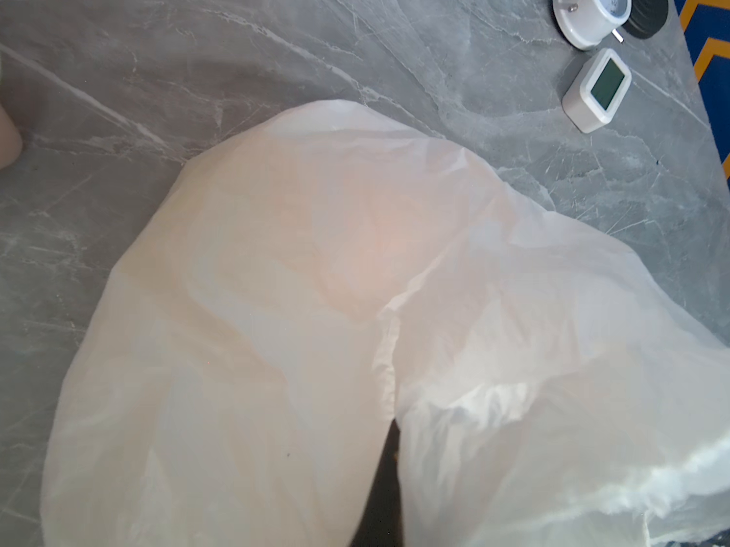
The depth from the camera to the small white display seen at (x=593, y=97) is thirty-seven centimetres.
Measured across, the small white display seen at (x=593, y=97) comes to six centimetres.
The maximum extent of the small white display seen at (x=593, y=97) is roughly nine centimetres.
